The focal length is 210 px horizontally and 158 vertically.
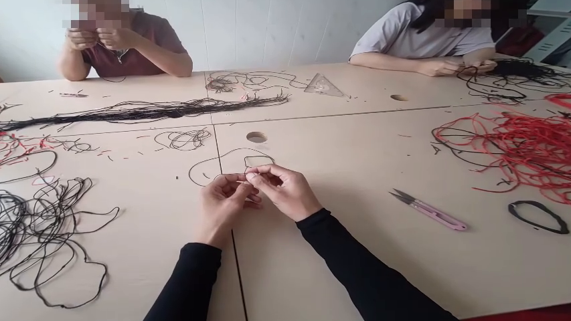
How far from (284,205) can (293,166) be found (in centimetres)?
16.1

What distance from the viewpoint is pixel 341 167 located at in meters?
0.48

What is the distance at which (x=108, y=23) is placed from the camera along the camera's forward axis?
48.4cm

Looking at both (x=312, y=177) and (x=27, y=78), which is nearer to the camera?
(x=312, y=177)

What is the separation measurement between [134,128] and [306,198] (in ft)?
1.61

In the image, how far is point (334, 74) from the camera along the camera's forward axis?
882 mm

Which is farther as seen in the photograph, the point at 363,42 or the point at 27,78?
the point at 27,78

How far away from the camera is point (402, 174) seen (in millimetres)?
495

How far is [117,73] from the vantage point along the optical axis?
678 millimetres

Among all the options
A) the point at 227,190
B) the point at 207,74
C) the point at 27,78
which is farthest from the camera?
the point at 27,78

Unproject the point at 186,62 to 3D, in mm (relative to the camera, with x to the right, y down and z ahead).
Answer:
(-377, -507, 711)

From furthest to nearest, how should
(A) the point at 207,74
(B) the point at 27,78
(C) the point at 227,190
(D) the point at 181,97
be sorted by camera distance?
(B) the point at 27,78 > (A) the point at 207,74 > (D) the point at 181,97 > (C) the point at 227,190

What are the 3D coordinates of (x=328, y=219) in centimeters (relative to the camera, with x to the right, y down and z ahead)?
(5.1, 10.1, 31.8)

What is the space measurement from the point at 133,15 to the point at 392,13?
98.4cm

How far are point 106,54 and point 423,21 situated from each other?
121.6 cm

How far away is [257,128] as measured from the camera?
21.50 inches

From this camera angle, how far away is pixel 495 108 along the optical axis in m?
0.77

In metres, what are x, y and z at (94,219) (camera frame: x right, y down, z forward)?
(-0.312, 0.134, 0.295)

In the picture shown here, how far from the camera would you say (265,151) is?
0.48m

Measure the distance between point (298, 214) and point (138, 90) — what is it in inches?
29.54

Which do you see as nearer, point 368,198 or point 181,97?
point 368,198

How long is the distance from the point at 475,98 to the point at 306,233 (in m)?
0.83

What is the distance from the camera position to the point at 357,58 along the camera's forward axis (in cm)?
97.4
